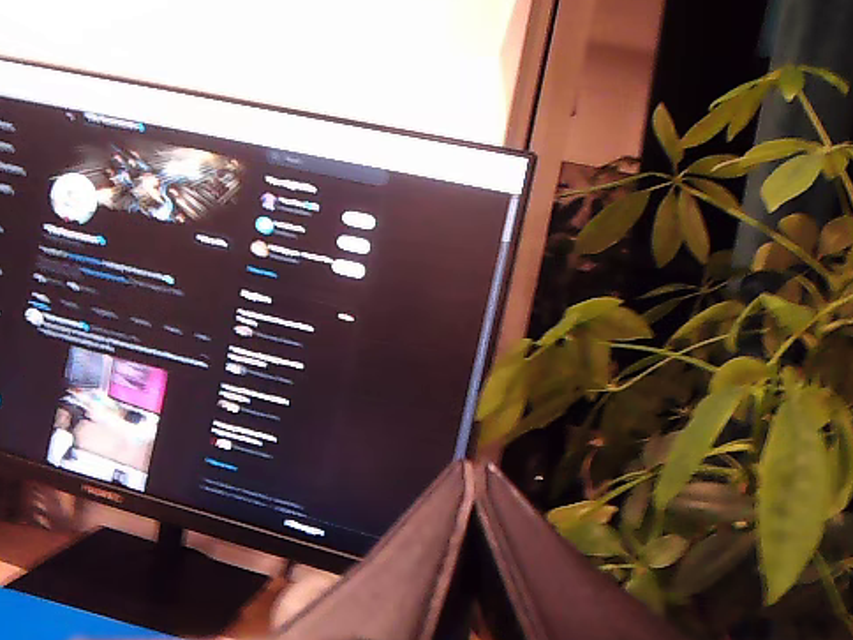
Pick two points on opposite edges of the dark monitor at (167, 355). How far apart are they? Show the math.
Real size: about 32.3 cm
Edges: (139, 512), (215, 98)
Size in pixels = sqrt((215 - 139)^2 + (512 - 98)^2) = 421 px
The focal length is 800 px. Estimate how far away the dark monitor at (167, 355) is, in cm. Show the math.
Distance = focal length * real size / size in pixels = 800 * 32.3 / 421 = 61.4 cm
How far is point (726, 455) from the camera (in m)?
0.518
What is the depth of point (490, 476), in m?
0.122
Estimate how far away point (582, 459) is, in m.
0.610
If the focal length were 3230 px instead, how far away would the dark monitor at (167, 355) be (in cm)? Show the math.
Distance = focal length * real size / size in pixels = 3230 * 32.3 / 421 = 247.8 cm
